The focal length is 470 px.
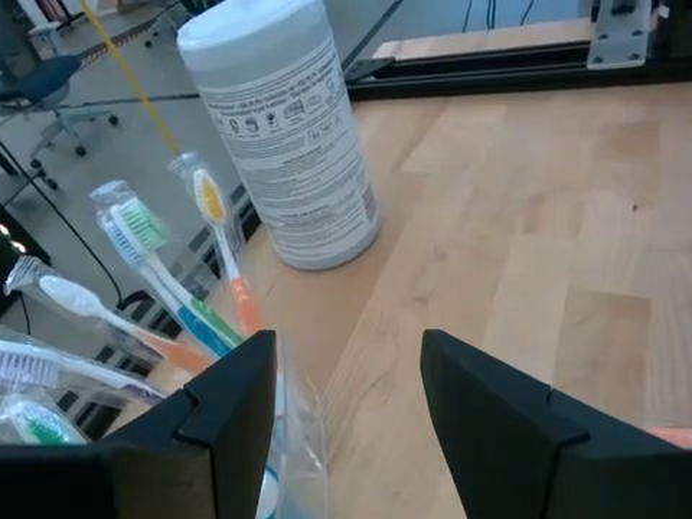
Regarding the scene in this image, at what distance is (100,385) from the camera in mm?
207

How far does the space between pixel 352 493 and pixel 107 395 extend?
156 mm

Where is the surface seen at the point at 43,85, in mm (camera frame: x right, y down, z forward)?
(-1934, -1115, 2814)

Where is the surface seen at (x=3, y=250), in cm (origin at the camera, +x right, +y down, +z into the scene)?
(-157.6, -4.4, 200.0)

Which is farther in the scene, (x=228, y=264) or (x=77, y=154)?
(x=77, y=154)

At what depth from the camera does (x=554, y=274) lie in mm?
358

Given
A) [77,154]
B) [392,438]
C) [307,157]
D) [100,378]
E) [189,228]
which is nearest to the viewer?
[100,378]

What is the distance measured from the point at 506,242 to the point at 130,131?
10.524ft

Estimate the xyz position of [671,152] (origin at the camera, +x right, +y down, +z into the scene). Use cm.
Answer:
(27.2, -9.0, 41.7)

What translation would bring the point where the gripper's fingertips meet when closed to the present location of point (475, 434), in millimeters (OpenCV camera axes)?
(22, 10, -28)

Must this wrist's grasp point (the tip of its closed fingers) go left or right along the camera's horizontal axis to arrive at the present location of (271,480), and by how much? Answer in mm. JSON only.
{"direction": "left", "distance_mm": 33}

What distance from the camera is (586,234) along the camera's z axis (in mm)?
377

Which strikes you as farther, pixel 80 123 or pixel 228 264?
pixel 80 123

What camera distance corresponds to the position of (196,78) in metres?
0.311

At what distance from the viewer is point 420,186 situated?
473mm

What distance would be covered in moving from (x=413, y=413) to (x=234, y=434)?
25.8 centimetres

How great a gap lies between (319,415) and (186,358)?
0.364ft

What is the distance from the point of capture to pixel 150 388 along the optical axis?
0.228 m

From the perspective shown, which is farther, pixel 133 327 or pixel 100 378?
pixel 133 327

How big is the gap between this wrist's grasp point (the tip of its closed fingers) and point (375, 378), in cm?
23.3

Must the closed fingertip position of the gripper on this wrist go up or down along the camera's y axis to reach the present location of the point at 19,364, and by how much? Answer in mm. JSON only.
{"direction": "down", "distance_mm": 22}

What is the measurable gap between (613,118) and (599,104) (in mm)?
31

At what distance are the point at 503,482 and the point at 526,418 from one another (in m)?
0.013

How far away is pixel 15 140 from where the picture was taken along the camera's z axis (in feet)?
10.233

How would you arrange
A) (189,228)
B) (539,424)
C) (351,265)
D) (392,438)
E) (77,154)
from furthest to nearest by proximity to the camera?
(77,154), (189,228), (351,265), (392,438), (539,424)

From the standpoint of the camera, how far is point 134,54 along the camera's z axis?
438.3cm

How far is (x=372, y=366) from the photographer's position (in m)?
0.340
